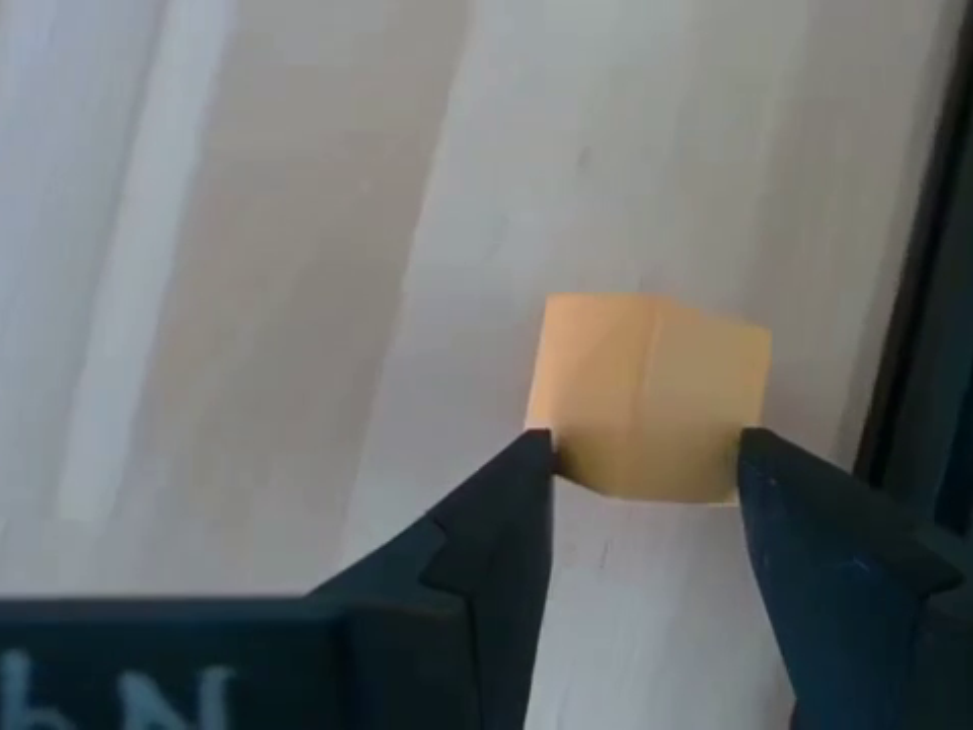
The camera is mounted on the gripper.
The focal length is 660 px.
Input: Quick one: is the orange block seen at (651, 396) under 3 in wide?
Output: Yes
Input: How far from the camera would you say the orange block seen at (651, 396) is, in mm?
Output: 101
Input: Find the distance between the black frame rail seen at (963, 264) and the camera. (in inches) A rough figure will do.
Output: 5
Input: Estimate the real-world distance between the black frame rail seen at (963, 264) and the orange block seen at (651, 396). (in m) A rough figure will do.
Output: 0.07
